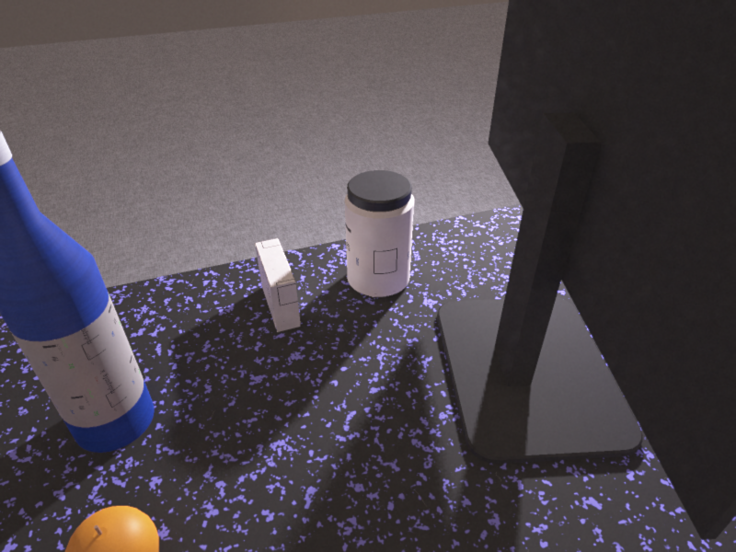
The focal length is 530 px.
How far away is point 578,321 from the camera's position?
0.629 meters

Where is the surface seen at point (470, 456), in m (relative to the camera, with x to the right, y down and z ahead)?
(0.096, 0.170, 0.502)

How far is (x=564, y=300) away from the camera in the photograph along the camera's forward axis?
0.659 meters

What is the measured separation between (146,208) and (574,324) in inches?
77.61

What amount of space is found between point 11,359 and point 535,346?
0.569 metres

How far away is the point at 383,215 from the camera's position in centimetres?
59.9

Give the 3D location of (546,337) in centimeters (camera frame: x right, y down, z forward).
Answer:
(20.4, 7.0, 61.0)

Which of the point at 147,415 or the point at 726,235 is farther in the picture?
the point at 147,415

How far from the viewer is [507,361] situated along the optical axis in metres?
0.551

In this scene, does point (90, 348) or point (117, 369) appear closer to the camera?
point (90, 348)

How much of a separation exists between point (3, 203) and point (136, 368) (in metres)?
0.197

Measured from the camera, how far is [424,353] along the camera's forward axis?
0.604 meters

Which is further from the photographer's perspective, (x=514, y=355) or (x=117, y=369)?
(x=514, y=355)

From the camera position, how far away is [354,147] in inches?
103.31

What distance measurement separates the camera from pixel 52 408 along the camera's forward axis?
54.8cm

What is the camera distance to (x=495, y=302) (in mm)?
656

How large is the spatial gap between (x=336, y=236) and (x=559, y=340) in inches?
58.23

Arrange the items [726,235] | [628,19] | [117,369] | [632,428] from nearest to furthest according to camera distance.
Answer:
[726,235] < [628,19] < [117,369] < [632,428]

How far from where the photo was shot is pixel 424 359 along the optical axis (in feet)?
1.961

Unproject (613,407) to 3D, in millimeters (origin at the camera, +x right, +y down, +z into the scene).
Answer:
(245, 131, 534)

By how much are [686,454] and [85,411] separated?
460 mm

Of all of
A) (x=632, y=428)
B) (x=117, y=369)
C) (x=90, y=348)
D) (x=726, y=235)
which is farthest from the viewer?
(x=632, y=428)

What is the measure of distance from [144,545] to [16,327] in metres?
0.190
